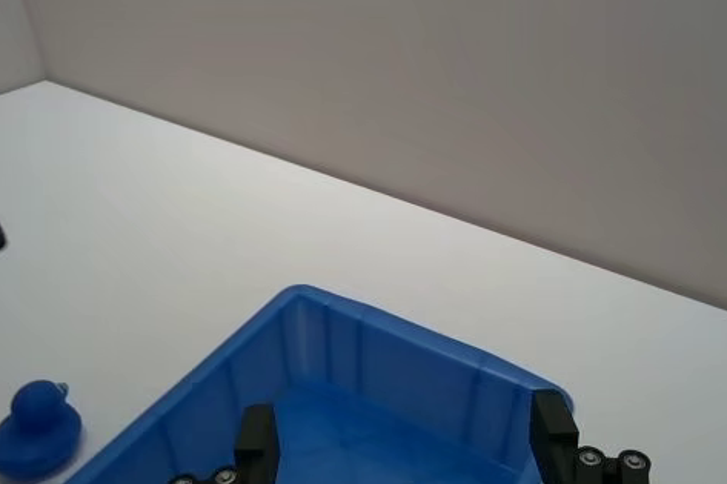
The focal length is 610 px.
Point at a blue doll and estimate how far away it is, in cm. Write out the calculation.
Location: (33, 432)
Opposite edges: (7, 416), (74, 455)
Span in the image = √((74 − 7)² + (455 − 416)²) = 78 px
True span ≈ 4.3 cm
Depth = focal length × true span ÷ span in the image = 610 × 4.3 ÷ 78 = 33.6 cm
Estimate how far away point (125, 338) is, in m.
0.427
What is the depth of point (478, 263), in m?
0.506
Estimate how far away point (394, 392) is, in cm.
36.4
